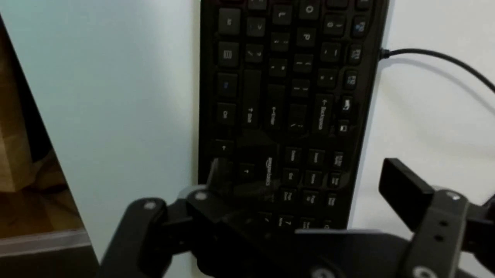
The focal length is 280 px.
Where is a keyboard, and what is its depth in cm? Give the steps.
Location: (291, 50)
Edges: (199, 113), (367, 115)
Span in the image = √((367 − 199)² + (115 − 113)²) = 168 px
True span ≈ 13.4 cm
Depth = focal length × true span / span in the image = 280 × 13.4 / 168 = 22.3 cm
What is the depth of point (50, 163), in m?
1.11
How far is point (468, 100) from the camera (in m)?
0.22
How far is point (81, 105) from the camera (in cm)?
25.4
